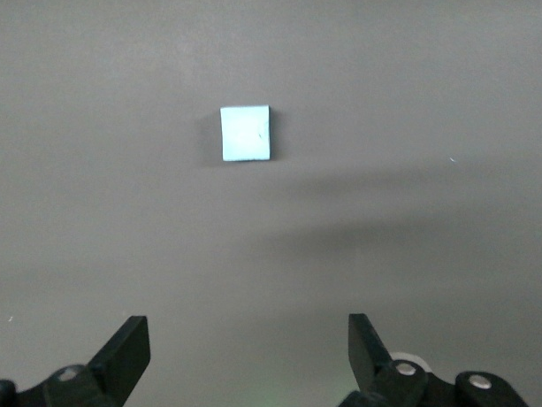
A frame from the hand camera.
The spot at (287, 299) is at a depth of 0.528 m.
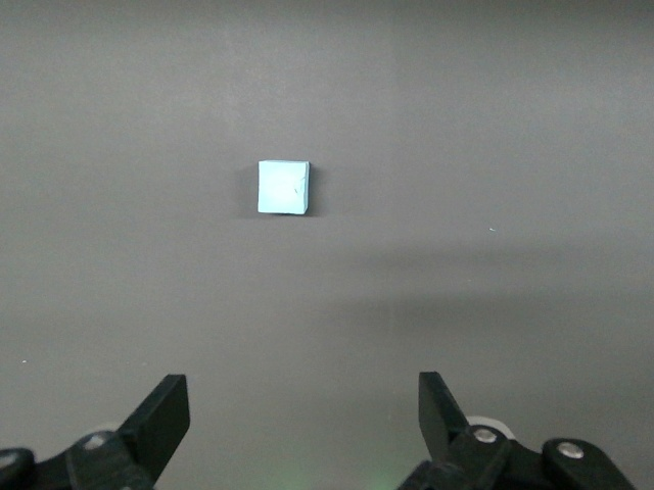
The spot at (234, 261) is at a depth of 0.560 m.
